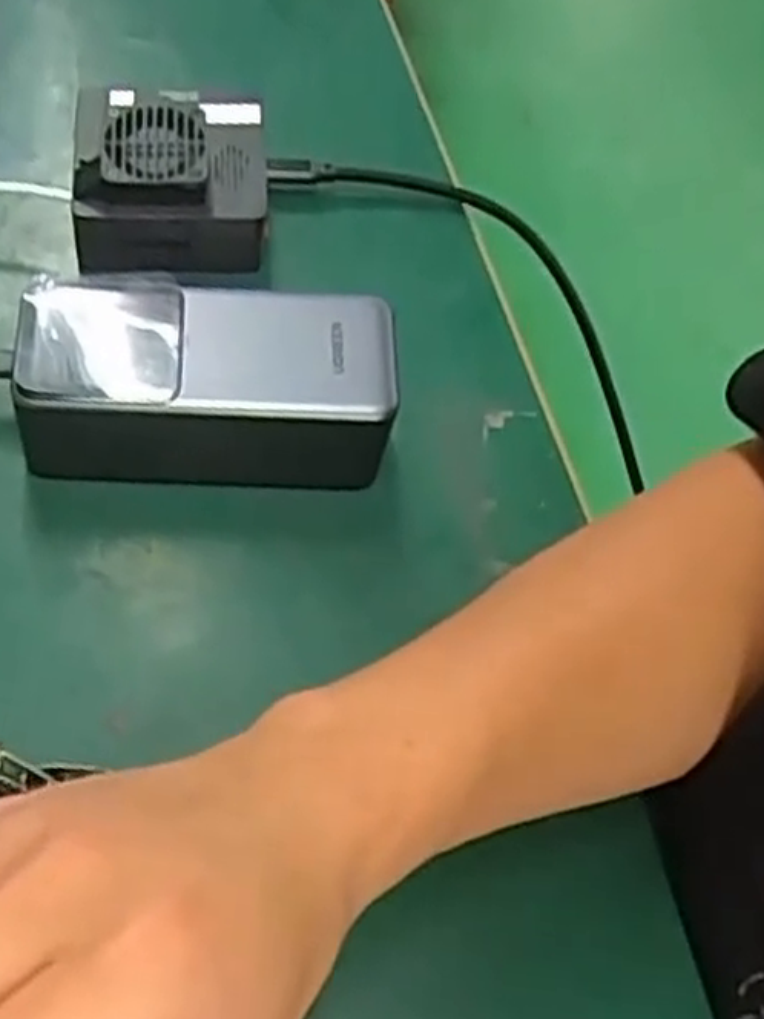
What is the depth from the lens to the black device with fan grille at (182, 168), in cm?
44.8
